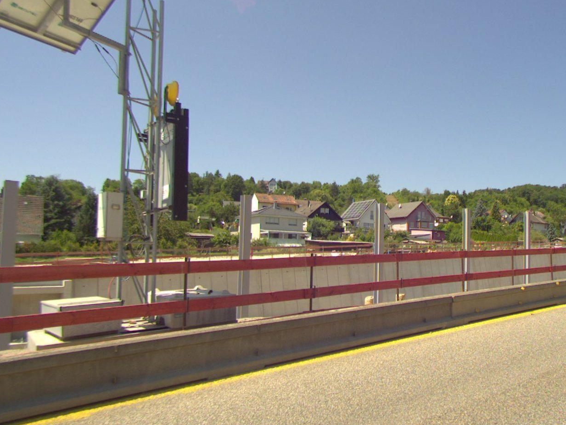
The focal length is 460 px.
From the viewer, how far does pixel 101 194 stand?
6716 millimetres

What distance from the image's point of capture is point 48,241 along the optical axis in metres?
50.5

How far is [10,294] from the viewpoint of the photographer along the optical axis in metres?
9.28

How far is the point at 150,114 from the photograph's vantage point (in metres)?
7.17

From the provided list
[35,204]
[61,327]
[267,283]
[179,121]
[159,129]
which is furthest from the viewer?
[35,204]

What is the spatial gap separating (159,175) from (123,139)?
0.81 metres

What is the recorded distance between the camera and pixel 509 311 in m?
8.02

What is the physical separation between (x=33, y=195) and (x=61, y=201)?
15.3ft

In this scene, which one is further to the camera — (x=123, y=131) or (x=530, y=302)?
(x=530, y=302)

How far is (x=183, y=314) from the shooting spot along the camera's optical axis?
32.8m

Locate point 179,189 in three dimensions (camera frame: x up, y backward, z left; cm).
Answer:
(30, -657, 141)

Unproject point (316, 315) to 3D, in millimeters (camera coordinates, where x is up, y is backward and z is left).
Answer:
(-8596, -39167, -2985)

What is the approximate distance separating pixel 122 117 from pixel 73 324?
1012 inches

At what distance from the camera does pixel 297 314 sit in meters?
38.1

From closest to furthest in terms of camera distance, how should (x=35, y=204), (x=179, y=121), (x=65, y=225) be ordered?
(x=179, y=121) < (x=35, y=204) < (x=65, y=225)

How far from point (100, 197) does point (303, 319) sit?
32272 mm

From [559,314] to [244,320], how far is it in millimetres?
29242

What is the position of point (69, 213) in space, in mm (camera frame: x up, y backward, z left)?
(-359, -73326, 31821)

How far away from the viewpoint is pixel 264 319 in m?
36.1

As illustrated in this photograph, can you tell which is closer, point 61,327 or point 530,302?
point 530,302

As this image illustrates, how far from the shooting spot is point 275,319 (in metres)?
36.8

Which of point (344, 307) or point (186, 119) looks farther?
point (344, 307)

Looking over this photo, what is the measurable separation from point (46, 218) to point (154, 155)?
230 ft
